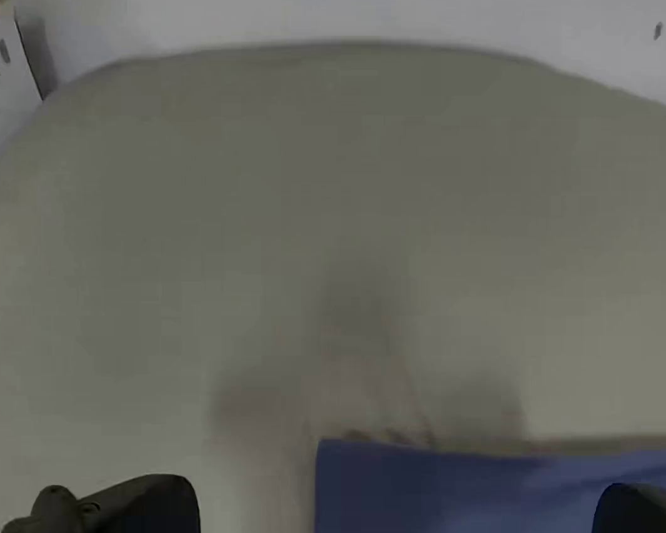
1. Depth reading at the spot at pixel (501, 430)? In cm, please. Just the number.
15
2. what depth is the spot at pixel (325, 508) at
In cm, please. Just the number.
14
3. For this image, determine the depth of the spot at pixel (184, 370). In cm, please. Just the number.
19
4. If I drew a straight line from the spot at pixel (242, 35) to the spot at pixel (571, 290), how long would it be? In cm, please. Just the number.
85
5. Need depth of the spot at pixel (571, 290) from the camera. In cm, please. Just the number.
21
6. Identify whichever of the spot at pixel (483, 97) and the spot at pixel (242, 35) lies farther from the camera.
spot at pixel (242, 35)
7. Quick one: depth of the spot at pixel (635, 377)? In cm, please. Just the number.
16
8. Let me check the distance from the spot at pixel (184, 370) to the spot at pixel (325, 508). In cm, please. Just the number.
11
